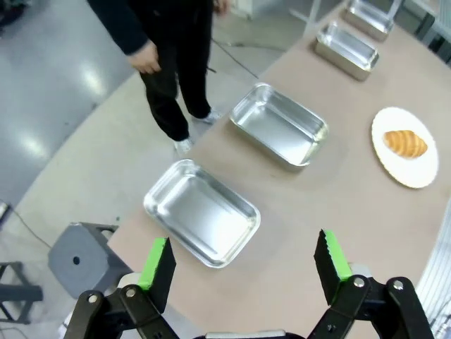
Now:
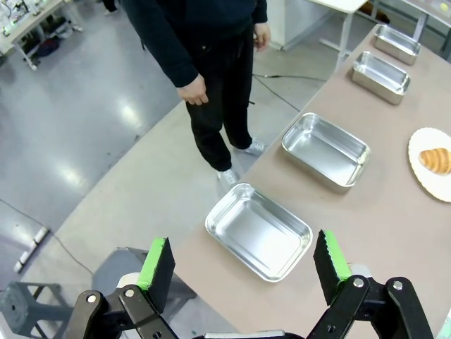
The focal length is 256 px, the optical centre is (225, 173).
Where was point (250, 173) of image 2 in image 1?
[196, 147]
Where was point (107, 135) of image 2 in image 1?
[65, 105]
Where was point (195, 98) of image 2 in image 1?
[146, 66]
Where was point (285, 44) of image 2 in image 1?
[252, 12]
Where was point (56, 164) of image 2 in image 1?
[16, 135]
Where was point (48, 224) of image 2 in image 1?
[9, 199]
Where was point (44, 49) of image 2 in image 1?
[9, 18]
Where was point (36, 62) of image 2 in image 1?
[1, 31]
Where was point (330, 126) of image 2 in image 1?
[285, 99]
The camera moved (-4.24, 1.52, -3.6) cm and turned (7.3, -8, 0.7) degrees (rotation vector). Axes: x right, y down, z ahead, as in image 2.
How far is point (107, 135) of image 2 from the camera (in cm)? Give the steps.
Same point in image 1: (65, 105)
Lens distortion: too large to triangulate
Depth ≈ 191.6 cm
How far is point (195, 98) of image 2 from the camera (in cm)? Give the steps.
Same point in image 1: (146, 66)
Lens distortion: too large to triangulate
Depth ≈ 82.0 cm
